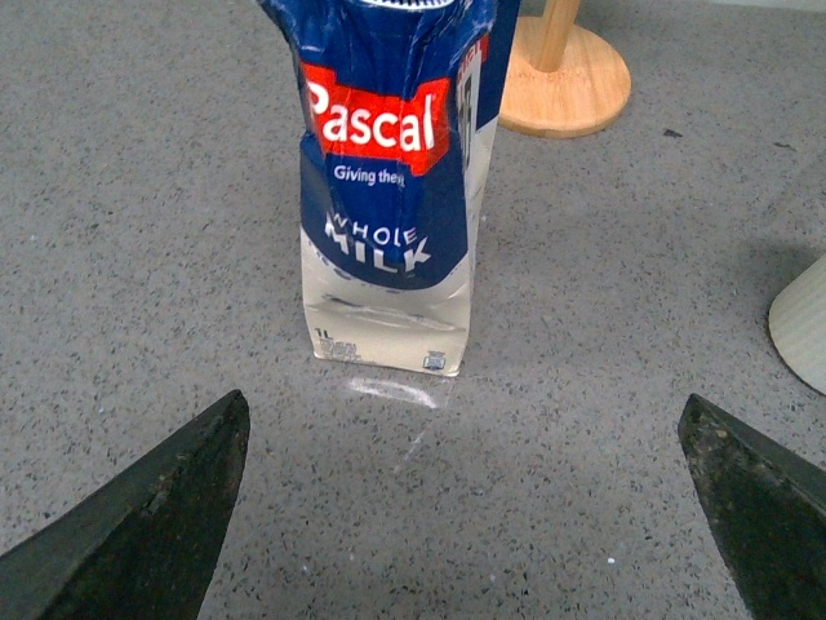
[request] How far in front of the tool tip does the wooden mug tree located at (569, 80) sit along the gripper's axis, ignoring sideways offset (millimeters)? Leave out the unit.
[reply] 331
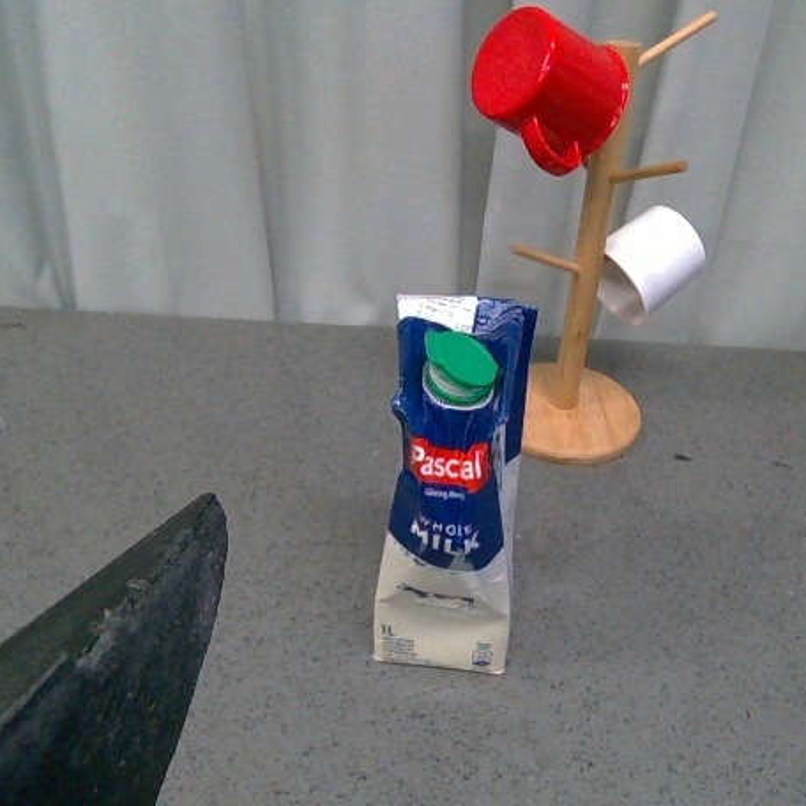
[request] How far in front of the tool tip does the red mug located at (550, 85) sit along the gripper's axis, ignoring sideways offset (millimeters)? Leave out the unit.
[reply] 341
